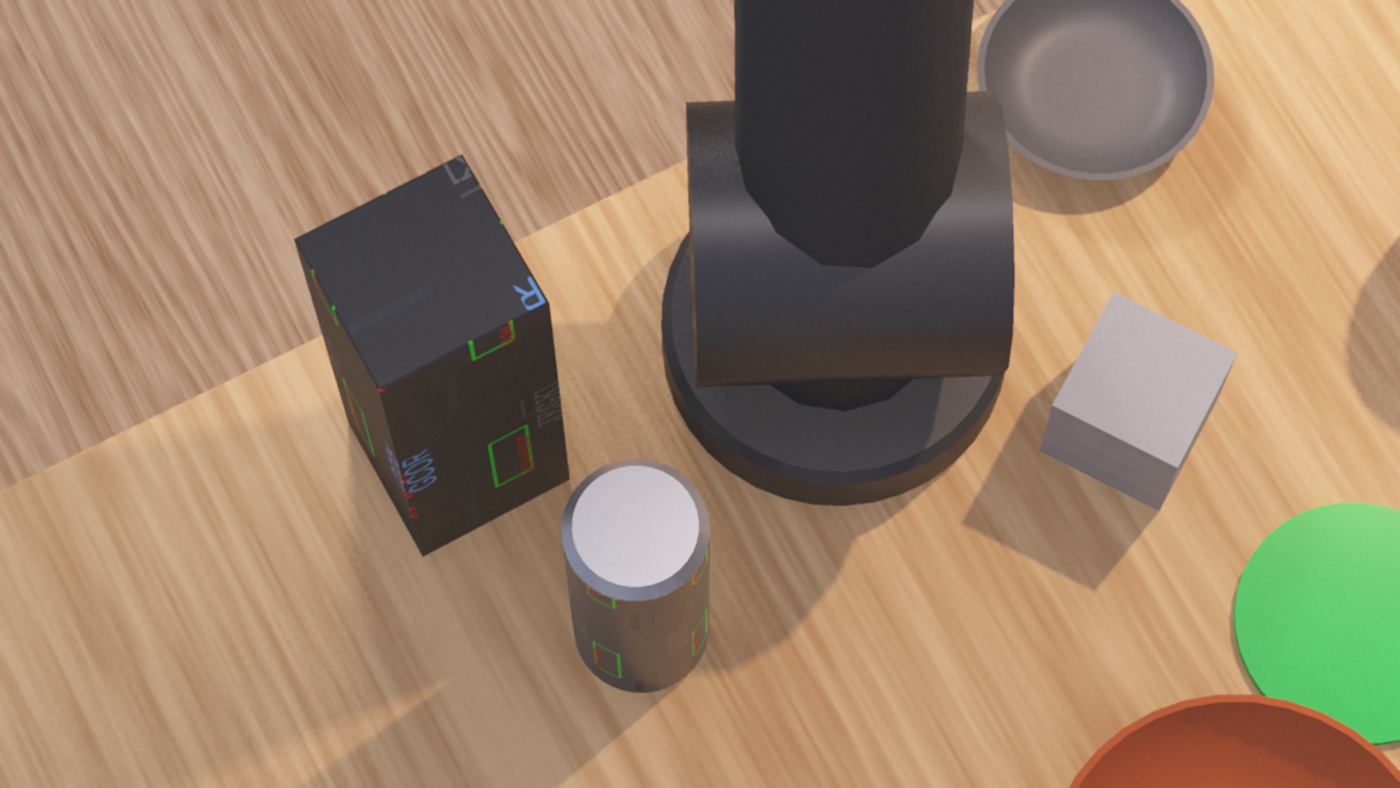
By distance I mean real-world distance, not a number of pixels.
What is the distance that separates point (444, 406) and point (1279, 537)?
35.0cm

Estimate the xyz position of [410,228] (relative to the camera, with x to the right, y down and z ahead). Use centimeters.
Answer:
(-10.1, -5.8, 116.2)

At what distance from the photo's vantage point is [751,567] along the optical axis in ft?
4.333

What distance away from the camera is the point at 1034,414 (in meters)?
1.343

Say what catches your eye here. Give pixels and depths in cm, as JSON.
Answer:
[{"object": "cube", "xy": [1136, 401], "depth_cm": 128.8}, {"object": "can", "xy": [638, 574], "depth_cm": 118.0}]

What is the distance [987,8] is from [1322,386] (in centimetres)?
86.0

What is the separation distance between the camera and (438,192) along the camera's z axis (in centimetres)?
116.7

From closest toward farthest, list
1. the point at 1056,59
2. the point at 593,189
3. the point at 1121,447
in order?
the point at 1121,447 → the point at 1056,59 → the point at 593,189

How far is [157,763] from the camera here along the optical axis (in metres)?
1.294

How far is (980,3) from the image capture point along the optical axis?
2.169m

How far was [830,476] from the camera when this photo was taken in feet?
4.261

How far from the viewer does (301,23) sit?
216.4cm

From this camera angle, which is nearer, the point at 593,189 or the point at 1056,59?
the point at 1056,59

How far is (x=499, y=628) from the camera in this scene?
131.2 cm

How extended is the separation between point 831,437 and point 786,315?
10.9 cm

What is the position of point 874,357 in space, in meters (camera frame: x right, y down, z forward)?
(0.064, -0.013, 1.222)

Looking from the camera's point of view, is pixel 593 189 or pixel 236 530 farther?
pixel 593 189

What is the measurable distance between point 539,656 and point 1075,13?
353 mm
